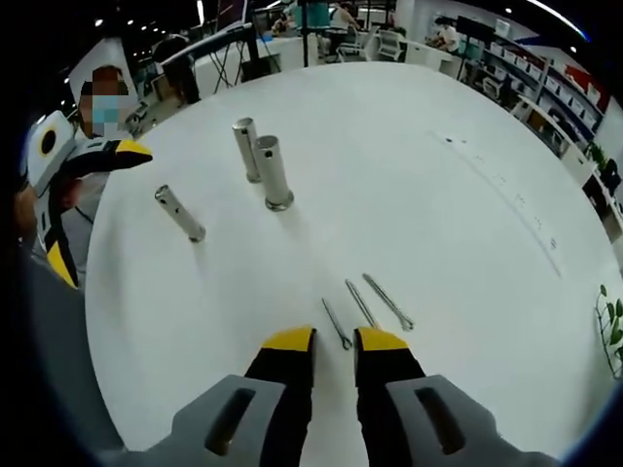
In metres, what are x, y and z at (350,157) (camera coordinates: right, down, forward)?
(0.029, -0.089, 0.215)

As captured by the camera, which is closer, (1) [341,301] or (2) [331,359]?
(2) [331,359]

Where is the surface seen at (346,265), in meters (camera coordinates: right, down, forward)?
(0.016, 0.020, 0.152)

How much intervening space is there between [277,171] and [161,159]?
0.273 metres

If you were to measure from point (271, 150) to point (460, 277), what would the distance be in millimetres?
176

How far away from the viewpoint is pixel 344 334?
127 millimetres

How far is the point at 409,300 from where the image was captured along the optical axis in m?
0.137

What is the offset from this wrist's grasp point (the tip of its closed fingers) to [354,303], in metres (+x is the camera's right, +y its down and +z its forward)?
(0.017, -0.016, 0.012)

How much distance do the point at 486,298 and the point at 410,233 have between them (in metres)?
0.093

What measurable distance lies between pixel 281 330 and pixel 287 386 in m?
0.070

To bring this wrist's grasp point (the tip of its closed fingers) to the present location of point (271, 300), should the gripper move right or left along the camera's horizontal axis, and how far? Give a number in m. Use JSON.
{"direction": "left", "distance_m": 0.042}

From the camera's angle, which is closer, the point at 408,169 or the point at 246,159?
the point at 246,159

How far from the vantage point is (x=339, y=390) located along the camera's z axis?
10.7 centimetres

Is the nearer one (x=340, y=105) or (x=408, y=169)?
(x=408, y=169)

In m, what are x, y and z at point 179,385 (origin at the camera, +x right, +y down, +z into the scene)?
(-0.115, 0.117, 0.099)

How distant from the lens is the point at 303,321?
13.2cm

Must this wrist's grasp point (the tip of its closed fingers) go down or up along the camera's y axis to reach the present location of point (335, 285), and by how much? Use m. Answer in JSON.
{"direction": "up", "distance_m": 0.028}

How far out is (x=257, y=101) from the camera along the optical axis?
0.315 m

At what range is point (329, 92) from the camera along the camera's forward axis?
12.71 inches

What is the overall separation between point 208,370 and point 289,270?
102 mm

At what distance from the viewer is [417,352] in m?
0.117

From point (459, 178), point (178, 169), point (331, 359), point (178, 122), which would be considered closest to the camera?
point (331, 359)

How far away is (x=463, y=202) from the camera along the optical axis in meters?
0.183

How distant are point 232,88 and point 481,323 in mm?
647

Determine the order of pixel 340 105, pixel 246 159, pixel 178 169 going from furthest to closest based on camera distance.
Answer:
pixel 340 105 → pixel 178 169 → pixel 246 159

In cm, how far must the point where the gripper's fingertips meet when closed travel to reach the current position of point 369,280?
4.6

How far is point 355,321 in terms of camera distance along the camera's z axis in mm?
131
